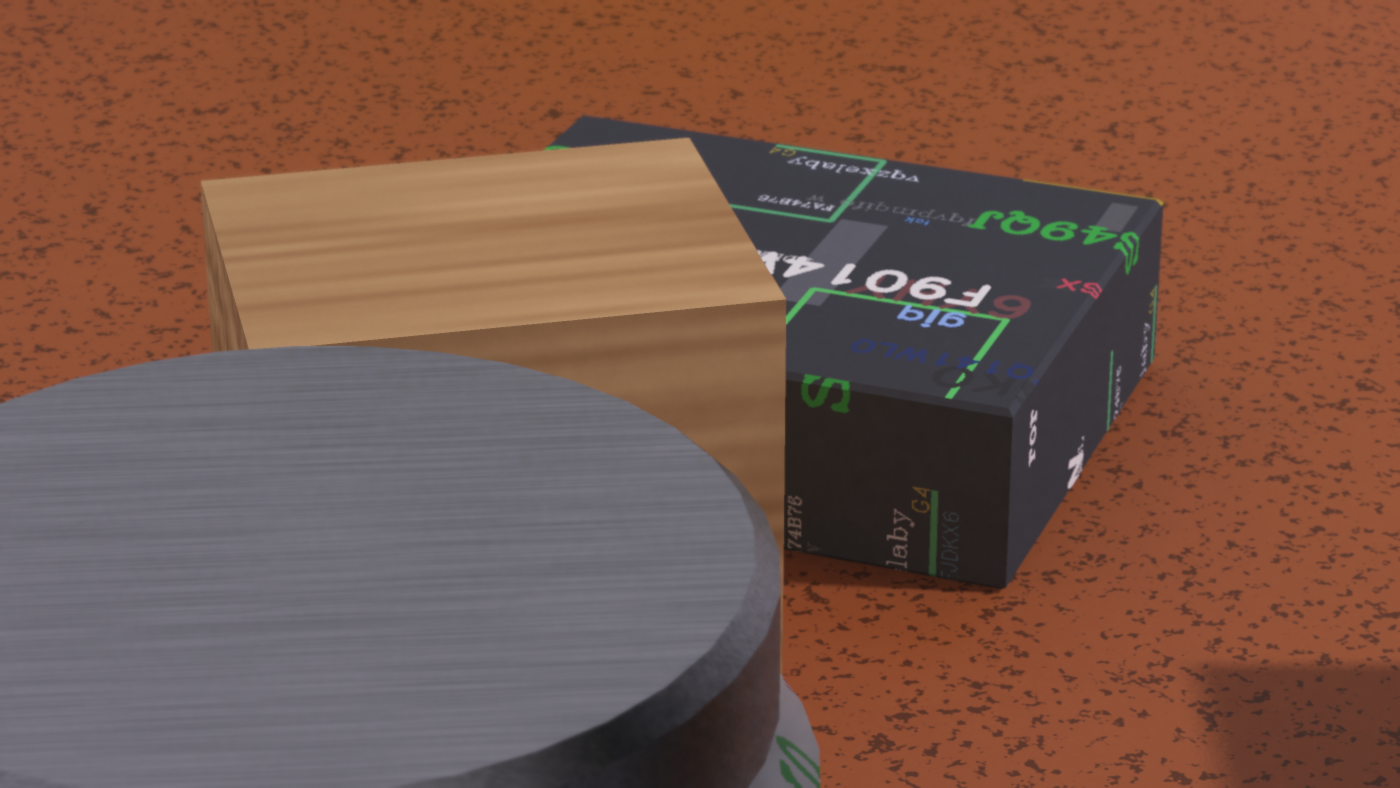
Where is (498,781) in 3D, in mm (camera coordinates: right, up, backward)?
(-14, -27, -259)

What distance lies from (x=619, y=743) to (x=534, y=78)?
14.97 inches

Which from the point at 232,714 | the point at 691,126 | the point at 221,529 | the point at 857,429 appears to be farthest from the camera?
the point at 691,126

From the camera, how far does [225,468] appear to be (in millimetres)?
299

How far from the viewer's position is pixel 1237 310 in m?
0.552

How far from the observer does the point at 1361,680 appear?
1.496 ft

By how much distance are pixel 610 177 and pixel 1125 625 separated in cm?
8.8

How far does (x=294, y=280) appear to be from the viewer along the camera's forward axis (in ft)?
1.364

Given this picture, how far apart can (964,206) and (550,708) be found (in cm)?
26.4

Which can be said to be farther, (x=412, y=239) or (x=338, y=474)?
(x=412, y=239)

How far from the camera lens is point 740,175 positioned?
1.744 feet

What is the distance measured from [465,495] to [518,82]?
344 millimetres

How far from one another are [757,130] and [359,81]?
7.0cm

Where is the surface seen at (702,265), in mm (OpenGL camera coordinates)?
(0, 14, -419)

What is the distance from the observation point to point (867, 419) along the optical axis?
0.472 m

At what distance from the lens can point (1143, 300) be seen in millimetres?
522

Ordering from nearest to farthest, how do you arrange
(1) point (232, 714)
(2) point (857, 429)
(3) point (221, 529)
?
1. (1) point (232, 714)
2. (3) point (221, 529)
3. (2) point (857, 429)

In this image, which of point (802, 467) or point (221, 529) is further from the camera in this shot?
point (802, 467)

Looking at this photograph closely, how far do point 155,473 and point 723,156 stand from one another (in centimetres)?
24.7

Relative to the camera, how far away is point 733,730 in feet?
0.903

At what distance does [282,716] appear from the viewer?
0.265m

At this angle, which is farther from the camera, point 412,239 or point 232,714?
point 412,239

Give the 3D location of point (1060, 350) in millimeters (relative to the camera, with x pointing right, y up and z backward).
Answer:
(46, 6, -482)
